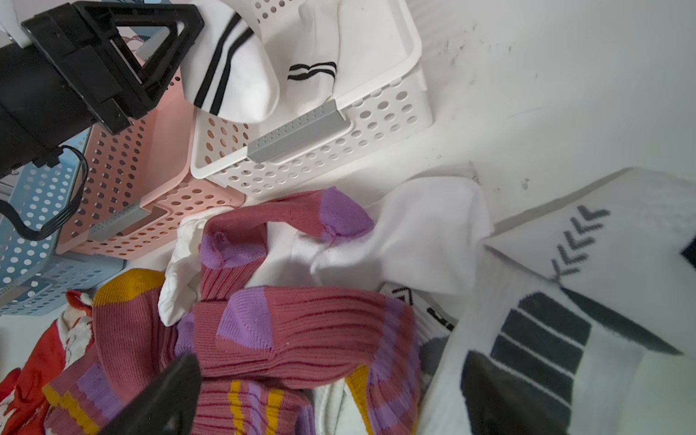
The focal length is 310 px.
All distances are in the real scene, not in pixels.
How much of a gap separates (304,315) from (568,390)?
148mm

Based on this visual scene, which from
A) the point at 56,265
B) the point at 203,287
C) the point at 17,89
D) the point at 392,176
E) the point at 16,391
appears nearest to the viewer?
the point at 17,89

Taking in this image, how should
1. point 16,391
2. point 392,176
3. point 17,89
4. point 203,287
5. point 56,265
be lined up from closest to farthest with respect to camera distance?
point 17,89
point 392,176
point 203,287
point 56,265
point 16,391

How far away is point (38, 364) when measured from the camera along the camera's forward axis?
0.382 metres

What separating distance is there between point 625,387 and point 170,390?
208 mm

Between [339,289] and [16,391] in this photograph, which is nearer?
[339,289]

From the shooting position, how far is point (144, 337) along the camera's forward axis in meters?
0.281

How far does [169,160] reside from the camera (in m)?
0.431

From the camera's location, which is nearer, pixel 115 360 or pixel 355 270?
pixel 355 270

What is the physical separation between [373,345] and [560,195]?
0.151 m

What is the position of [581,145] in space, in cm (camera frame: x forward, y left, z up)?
(21.2, -15.5, 4.6)

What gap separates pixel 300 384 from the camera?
203mm

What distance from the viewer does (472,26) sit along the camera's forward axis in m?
0.280

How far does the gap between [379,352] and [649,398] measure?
13.0 cm

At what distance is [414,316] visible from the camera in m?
0.208

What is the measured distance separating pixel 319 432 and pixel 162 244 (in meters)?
0.281

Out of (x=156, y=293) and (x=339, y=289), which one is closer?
(x=339, y=289)

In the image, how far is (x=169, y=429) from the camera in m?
0.084

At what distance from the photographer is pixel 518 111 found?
0.238 m

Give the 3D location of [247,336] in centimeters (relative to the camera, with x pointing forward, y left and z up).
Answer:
(22.9, 7.5, -8.2)

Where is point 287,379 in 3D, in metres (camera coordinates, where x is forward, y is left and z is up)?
(0.212, 0.042, -0.101)

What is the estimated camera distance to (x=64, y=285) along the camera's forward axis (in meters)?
0.378

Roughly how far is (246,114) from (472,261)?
20.5 centimetres
